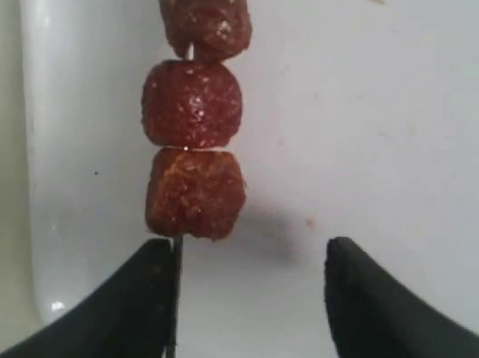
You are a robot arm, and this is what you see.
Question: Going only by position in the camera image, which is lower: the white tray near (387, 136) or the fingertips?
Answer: the fingertips

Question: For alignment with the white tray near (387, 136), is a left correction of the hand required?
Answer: no

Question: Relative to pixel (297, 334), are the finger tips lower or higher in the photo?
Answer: higher

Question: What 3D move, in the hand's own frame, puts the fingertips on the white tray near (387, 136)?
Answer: right: 38 mm, up: 33 mm, forward: 15 mm

